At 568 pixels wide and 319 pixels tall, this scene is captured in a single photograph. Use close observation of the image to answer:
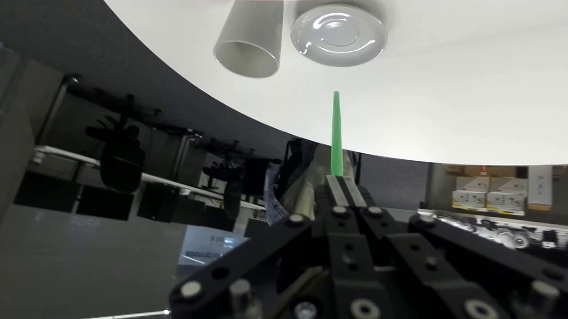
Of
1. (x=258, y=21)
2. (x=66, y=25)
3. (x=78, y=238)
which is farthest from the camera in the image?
(x=78, y=238)

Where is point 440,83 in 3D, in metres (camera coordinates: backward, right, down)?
(-0.547, 0.291, -0.136)

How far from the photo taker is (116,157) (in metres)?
2.821

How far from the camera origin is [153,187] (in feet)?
11.998

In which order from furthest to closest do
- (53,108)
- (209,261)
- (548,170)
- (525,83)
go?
(209,261), (53,108), (548,170), (525,83)

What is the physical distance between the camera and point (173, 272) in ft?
14.315

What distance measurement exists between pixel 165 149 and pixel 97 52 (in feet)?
6.580

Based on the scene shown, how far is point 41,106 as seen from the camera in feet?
8.904

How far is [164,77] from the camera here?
248.9cm

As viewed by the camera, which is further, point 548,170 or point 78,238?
point 78,238

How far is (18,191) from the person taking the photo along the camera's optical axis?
2.718 meters

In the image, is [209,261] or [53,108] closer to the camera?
[53,108]

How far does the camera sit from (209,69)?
0.668 meters

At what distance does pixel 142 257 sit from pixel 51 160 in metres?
1.658

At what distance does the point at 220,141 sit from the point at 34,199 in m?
2.042

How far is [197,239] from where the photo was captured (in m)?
4.689

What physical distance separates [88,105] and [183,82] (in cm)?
158.7

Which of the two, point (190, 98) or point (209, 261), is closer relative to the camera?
point (190, 98)

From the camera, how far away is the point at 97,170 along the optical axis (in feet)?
11.281

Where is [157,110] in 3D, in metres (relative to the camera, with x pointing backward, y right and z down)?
(-3.341, -1.343, -0.540)

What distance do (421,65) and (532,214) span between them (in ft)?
6.223

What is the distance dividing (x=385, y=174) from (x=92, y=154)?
3451 mm

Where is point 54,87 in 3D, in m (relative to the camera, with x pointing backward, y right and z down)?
(-2.796, -2.066, -0.664)
